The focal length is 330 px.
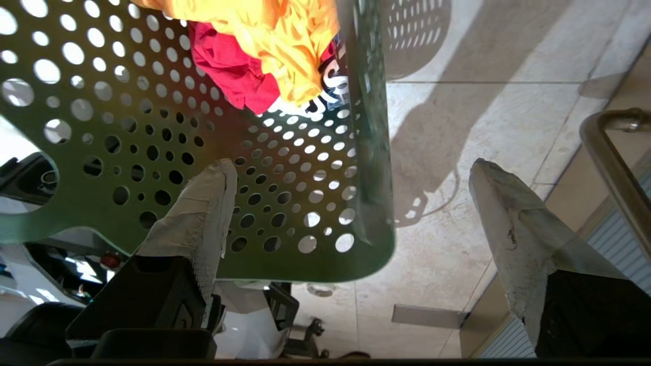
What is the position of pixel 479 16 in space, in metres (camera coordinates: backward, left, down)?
(-0.400, -0.188, -0.209)

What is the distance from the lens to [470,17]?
40.3 cm

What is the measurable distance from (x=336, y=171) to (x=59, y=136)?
259 mm

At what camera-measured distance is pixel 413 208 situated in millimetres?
682

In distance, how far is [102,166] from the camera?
304 millimetres

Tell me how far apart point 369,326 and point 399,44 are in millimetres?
995

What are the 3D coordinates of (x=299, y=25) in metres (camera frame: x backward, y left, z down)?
(-0.337, 0.027, -0.165)

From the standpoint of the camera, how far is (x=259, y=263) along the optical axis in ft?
1.077

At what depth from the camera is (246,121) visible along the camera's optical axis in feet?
1.539

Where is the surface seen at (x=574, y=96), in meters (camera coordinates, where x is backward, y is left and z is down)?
(-0.461, -0.352, -0.127)

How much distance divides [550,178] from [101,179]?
0.657m

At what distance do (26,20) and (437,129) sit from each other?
1.628ft

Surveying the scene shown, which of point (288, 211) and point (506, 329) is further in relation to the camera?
point (506, 329)

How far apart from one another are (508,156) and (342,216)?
37.6 cm

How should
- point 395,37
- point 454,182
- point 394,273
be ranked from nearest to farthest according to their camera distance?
1. point 395,37
2. point 454,182
3. point 394,273

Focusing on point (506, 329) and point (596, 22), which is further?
point (506, 329)

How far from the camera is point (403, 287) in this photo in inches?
36.70

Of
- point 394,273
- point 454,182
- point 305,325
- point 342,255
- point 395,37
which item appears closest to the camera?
point 342,255

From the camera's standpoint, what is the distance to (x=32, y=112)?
0.824 feet

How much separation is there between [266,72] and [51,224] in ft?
0.846

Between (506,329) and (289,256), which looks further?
(506,329)

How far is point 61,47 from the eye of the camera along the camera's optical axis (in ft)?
0.885

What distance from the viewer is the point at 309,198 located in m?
0.367
